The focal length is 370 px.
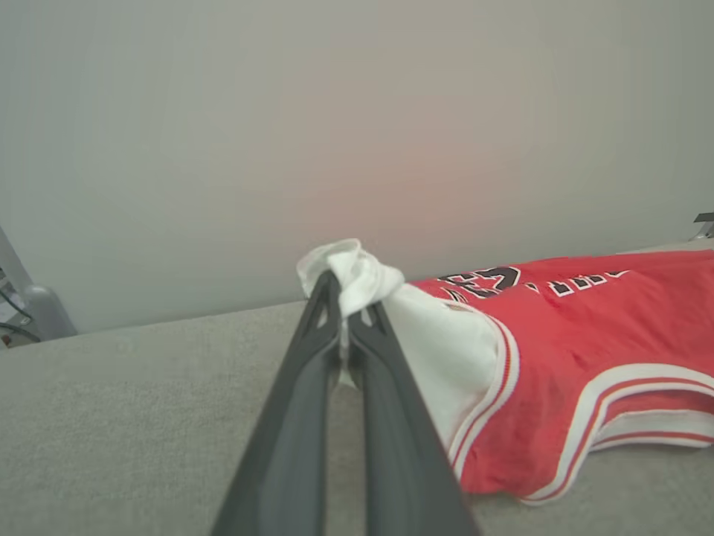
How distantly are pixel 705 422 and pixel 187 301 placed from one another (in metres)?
0.53

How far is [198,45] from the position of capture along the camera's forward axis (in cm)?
32.3

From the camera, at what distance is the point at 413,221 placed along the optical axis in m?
0.51

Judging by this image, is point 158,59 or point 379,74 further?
point 379,74

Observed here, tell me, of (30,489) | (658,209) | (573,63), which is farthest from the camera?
(658,209)

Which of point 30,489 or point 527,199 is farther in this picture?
point 527,199

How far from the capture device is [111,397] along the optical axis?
0.706 ft

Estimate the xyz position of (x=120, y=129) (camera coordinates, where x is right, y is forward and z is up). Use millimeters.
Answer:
(-242, 348, 143)

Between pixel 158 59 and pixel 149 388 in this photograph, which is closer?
pixel 149 388

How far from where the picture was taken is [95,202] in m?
0.39

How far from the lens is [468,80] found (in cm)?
40.9

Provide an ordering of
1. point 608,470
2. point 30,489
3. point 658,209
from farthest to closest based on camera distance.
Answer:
point 658,209 > point 608,470 > point 30,489

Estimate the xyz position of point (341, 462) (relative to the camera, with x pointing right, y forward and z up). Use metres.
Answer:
(-0.009, 0.198, -0.105)

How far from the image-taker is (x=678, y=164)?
58.3cm

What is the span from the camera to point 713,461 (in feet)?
0.71

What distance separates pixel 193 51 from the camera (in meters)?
0.32

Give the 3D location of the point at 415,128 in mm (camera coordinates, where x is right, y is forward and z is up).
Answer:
(69, 429, 165)

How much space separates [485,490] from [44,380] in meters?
0.27

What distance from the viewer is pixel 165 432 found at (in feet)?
0.65

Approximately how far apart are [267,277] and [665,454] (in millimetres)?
435

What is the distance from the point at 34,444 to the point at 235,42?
0.35 m

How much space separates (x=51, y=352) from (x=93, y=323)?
29.3 cm

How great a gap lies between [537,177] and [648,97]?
0.557ft
